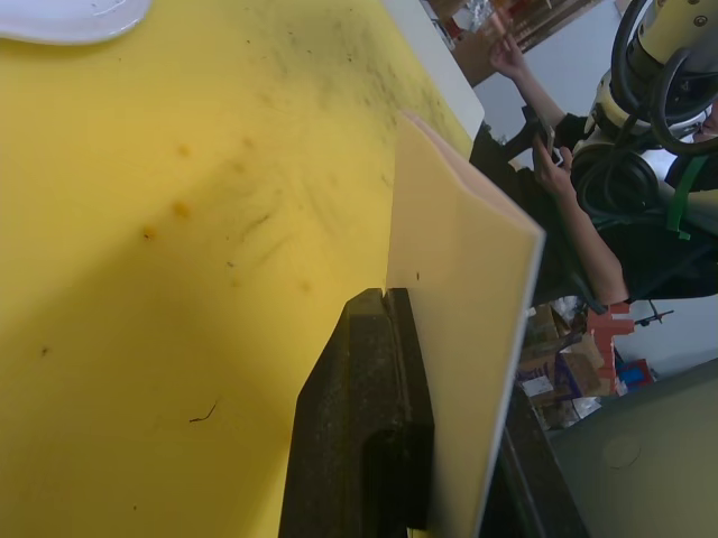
Input: Figure out whether the point at 600,166 or the point at 683,423 is nearer the camera.
Output: The point at 683,423.
Input: Who's farther from the camera here, the point at 80,37 or the point at 650,179?
Output: The point at 650,179.
Input: Tell me the distance between the camera and the point at 244,278. Report lengths in centimeters.
Output: 14.8 centimeters.
Input: Looking at this photo, what's the depth of the point at 378,31, in centimeters?
Output: 34.8 centimeters.
Input: How much distance separates the camera from the point at 348,186, in centimeters?
Output: 22.5 centimeters.
